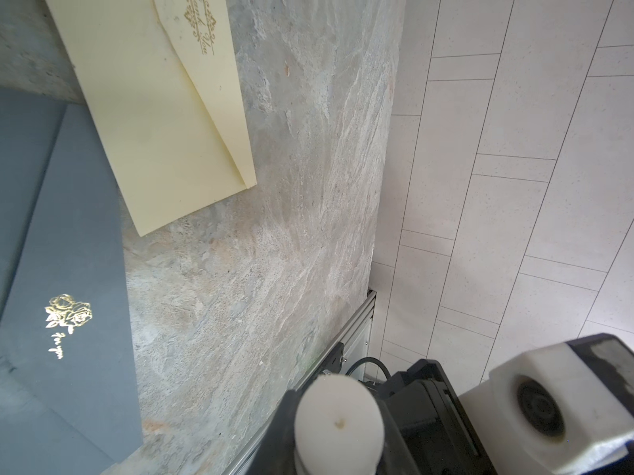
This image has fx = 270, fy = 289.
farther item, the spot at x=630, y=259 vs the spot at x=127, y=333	the spot at x=630, y=259
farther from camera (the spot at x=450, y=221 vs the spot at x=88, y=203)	the spot at x=450, y=221
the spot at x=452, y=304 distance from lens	63.0 cm
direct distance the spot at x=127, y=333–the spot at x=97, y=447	7.4 cm
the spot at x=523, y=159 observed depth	50.2 cm
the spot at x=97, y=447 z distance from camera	17.6 cm
